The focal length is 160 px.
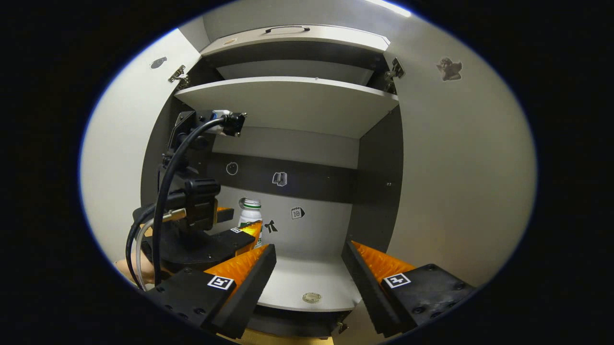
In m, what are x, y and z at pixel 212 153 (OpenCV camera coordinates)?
(-0.312, -0.086, 0.429)

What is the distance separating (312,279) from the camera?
284 mm

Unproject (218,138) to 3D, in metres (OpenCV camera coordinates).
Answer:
(-0.295, -0.141, 0.433)

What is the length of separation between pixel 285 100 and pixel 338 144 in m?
0.22

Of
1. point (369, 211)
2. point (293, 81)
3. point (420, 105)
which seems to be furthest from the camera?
point (369, 211)

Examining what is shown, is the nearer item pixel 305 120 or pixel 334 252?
pixel 305 120

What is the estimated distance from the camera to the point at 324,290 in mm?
239

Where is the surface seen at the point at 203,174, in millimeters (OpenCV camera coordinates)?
(-331, -6, 409)

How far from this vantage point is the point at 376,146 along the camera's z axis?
11.91 inches

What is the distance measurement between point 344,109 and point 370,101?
2.47 inches

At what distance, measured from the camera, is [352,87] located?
0.663 feet

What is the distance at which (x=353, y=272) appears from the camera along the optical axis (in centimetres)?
10.4

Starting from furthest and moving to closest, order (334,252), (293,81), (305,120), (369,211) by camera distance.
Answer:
(334,252)
(305,120)
(369,211)
(293,81)

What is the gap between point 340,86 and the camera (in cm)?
20.2

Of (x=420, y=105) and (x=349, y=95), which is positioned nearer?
(x=420, y=105)

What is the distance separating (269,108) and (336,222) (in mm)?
381

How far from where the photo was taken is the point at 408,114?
0.16 meters

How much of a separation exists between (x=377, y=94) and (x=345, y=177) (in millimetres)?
272

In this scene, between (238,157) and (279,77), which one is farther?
(238,157)

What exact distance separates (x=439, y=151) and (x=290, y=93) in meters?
0.25

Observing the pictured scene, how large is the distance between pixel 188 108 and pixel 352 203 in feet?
1.80

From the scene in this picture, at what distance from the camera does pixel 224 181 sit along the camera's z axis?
1.390ft

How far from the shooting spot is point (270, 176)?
0.42 m
